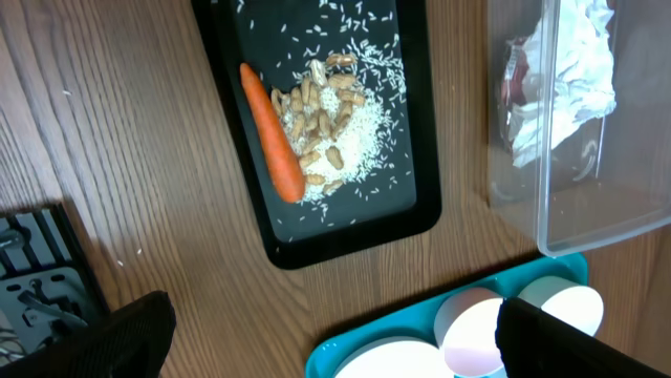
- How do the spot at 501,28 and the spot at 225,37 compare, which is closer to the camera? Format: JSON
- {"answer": "spot at 225,37"}
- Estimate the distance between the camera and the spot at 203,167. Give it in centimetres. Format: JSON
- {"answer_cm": 32.9}
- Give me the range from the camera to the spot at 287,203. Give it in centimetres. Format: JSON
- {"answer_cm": 35.7}
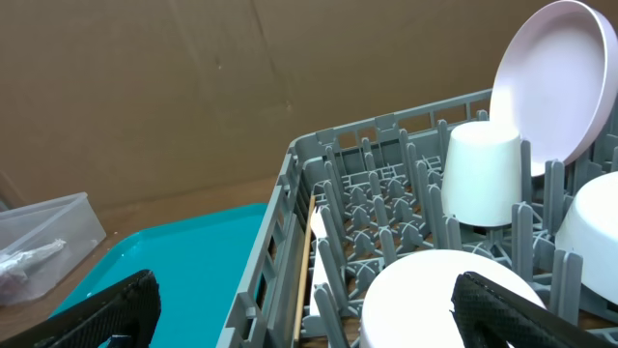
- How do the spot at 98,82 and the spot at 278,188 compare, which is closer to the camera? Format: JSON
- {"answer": "spot at 278,188"}
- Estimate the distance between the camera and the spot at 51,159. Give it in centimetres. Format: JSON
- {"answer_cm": 74.4}
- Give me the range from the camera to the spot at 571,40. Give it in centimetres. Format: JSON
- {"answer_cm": 32.4}
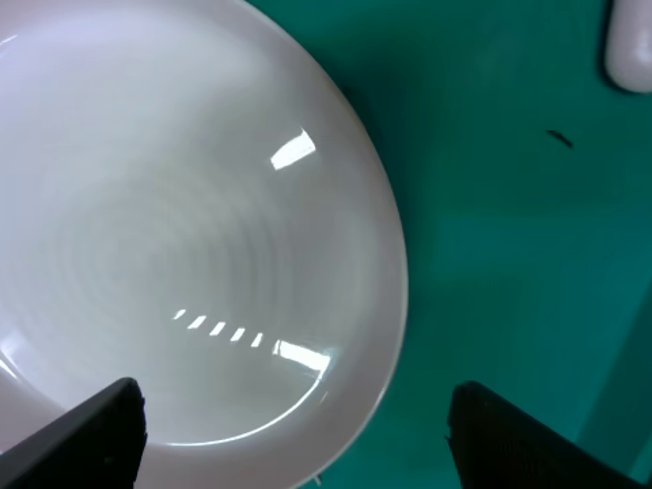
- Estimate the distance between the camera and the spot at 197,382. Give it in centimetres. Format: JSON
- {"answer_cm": 16.6}
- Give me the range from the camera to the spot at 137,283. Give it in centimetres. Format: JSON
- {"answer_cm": 15.7}
